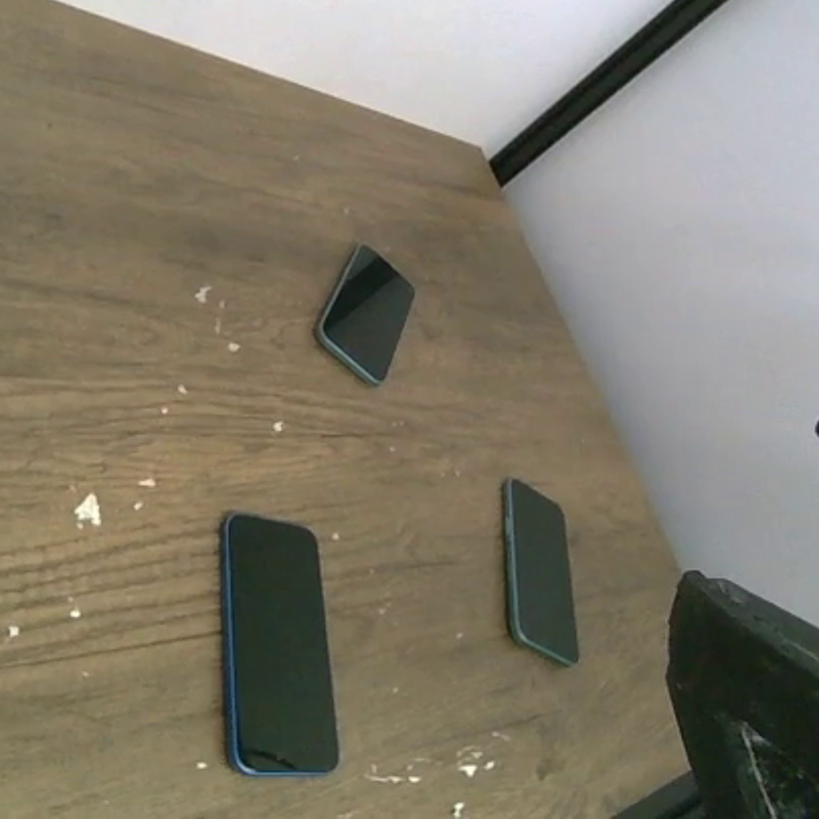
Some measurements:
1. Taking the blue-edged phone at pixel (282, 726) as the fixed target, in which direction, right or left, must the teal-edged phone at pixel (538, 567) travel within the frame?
Left
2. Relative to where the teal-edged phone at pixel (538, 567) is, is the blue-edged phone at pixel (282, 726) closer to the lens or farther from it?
Closer
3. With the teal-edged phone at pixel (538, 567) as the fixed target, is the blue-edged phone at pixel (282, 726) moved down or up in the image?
Up
